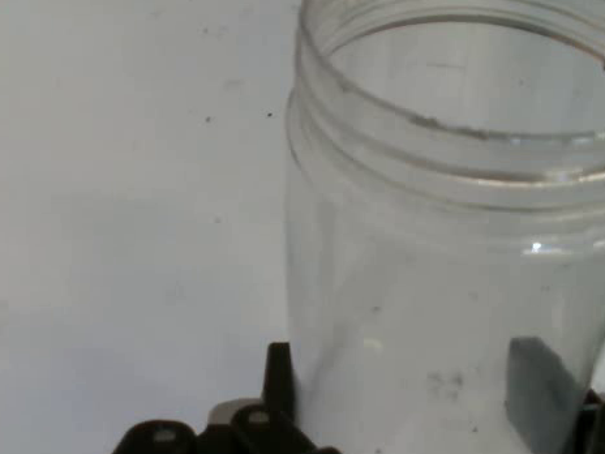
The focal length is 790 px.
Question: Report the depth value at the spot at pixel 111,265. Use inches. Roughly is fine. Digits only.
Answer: 14

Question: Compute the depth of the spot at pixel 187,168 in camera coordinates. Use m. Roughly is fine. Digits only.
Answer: 0.42

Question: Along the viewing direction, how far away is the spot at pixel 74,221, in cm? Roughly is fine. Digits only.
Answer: 38

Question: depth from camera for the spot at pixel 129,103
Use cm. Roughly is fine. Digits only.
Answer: 45

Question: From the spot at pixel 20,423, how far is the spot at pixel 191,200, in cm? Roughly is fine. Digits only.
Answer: 14

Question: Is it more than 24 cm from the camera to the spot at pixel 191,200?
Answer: yes

